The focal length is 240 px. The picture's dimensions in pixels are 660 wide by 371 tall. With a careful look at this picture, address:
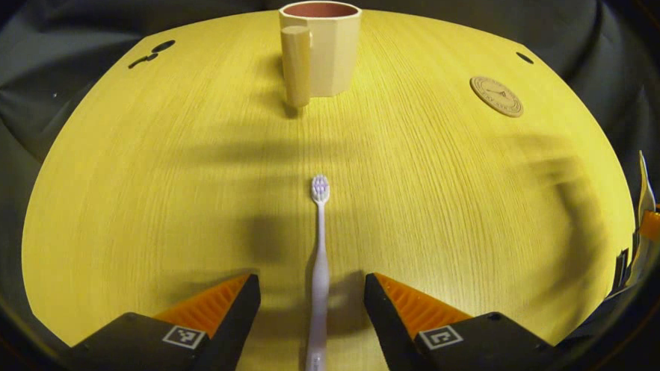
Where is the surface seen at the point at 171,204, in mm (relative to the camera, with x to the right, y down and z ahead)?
(-125, 18, 160)

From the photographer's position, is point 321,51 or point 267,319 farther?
point 321,51

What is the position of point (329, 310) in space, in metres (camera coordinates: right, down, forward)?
(0.001, 0.092, 0.134)

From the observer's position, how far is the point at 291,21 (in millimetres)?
146

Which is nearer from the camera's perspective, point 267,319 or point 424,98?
point 267,319

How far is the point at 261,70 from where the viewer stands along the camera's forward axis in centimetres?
24.9

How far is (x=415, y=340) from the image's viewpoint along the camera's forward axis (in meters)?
0.072

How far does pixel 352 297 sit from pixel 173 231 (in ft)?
0.455

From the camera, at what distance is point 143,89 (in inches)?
9.03

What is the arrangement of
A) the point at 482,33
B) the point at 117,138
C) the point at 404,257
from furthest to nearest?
the point at 482,33 → the point at 117,138 → the point at 404,257

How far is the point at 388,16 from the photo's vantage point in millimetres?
382

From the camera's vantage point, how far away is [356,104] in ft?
0.742

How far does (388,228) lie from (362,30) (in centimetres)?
37.3

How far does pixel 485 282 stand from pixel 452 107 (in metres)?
0.210

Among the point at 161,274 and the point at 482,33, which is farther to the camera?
the point at 482,33

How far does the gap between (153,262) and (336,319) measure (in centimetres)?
13.9

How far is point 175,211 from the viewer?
6.20 inches

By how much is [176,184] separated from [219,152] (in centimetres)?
4.9

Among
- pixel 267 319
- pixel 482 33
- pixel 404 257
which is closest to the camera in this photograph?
pixel 267 319

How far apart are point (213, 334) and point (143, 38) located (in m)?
0.674

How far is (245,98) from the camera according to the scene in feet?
0.727

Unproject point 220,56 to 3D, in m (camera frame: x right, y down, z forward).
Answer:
(-0.153, -0.208, 0.268)

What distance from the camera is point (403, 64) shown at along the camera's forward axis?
0.275 metres
